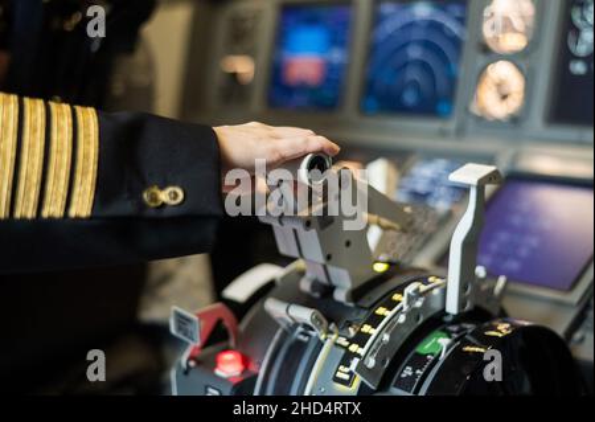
the metal lever at 468,236 depth value (m): 1.18
camera depth of the red lever at 212,323 (m): 1.25
the gold braid rank stripe at 31,159 camera distance (m): 1.02
the cockpit display screen at 311,57 depth estimate (m): 2.07
distant one of the spot at pixel 550,44, the spot at pixel 42,143: spot at pixel 550,44
sensor-to-spot at pixel 13,220 distance (m): 1.02
the spot at pixel 553,220 camera depth (m): 1.55
point-to-point distance the red lever at 212,323–the cockpit display screen at 311,57 (m): 0.91
